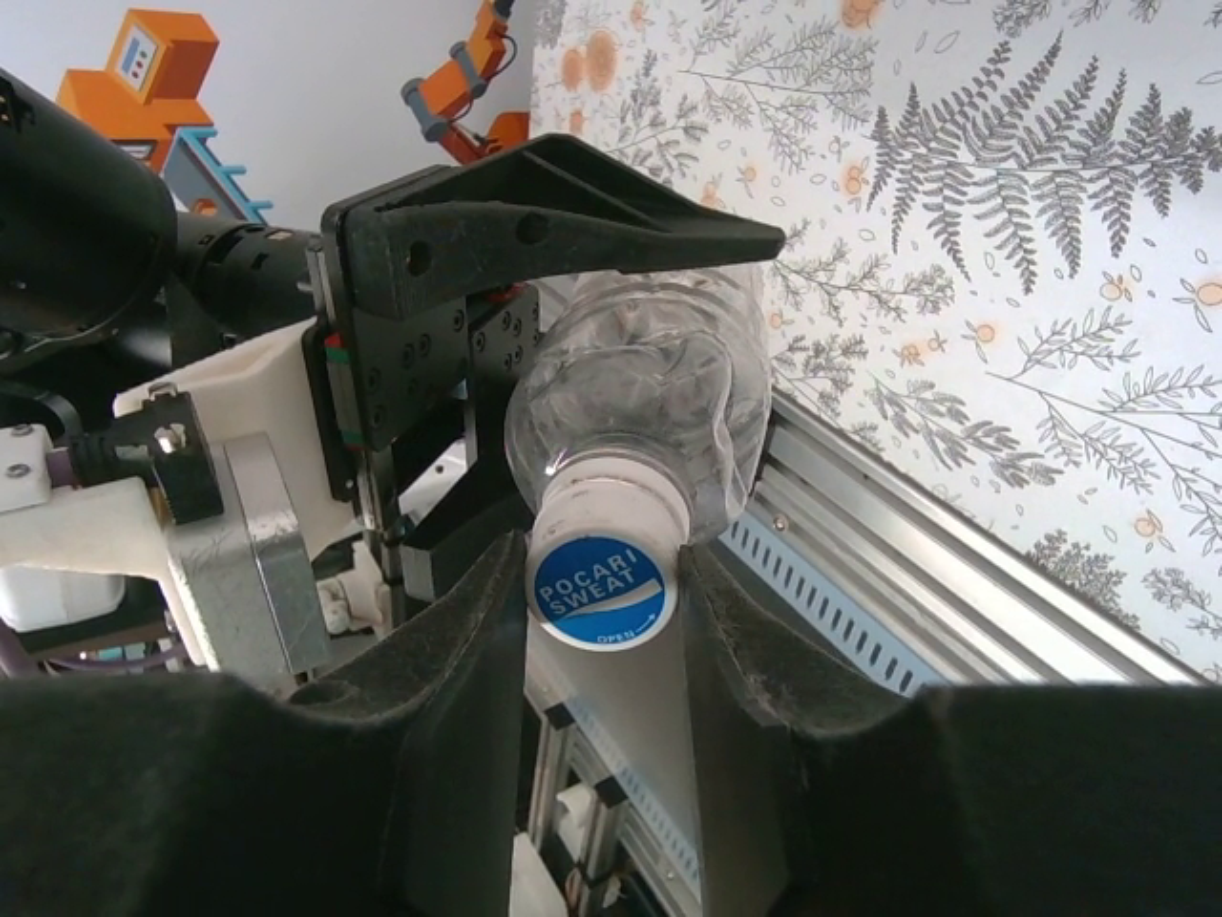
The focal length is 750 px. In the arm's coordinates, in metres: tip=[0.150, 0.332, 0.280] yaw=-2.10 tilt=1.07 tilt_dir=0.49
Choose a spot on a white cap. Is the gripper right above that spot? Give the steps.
White cap: at (613, 524)
Spot straight below the gripper: (1203, 365)
Error right in the image ≈ 0.011 m, ignoring height (the point only appears left of the landing spot because of the viewpoint)
Error up in the image ≈ 0.012 m, ignoring height (the point only appears below the landing spot because of the viewpoint)
Image right, in the arm's axes = (cos(yaw), sin(yaw)) = (cos(-2.10), sin(-2.10)) = (-0.505, -0.863)
Image up, in the arm's axes = (-sin(yaw), cos(yaw)) = (0.863, -0.505)
Move = error right · image right + error up · image up = 0.011 · (-0.505, -0.863) + 0.012 · (0.863, -0.505) = (0.005, -0.016) m
New position = tip + move = (0.150, 0.332) + (0.005, -0.016) = (0.155, 0.316) m
Distance to move = √(0.005² + (-0.016)²) = 0.017 m
Lined up (within 0.02 m)? 0.017 < 0.02, so yes
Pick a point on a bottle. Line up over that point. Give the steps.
Bottle: at (638, 409)
Spot straight below the gripper: (1203, 365)
Error right in the image ≈ -0.021 m
Error up in the image ≈ 0.020 m, ignoring height (the point only appears below the landing spot because of the viewpoint)
Image right, in the arm's axes = (cos(yaw), sin(yaw)) = (cos(-2.10), sin(-2.10)) = (-0.505, -0.863)
Image up, in the arm's axes = (-sin(yaw), cos(yaw)) = (0.863, -0.505)
Move = error right · image right + error up · image up = -0.021 · (-0.505, -0.863) + 0.020 · (0.863, -0.505) = (0.028, 0.008) m
New position = tip + move = (0.150, 0.332) + (0.028, 0.008) = (0.178, 0.340) m
Distance to move = √(0.028² + 0.008²) = 0.029 m
Already lined up (within 0.02 m)? 0.029 ≥ 0.02, so no
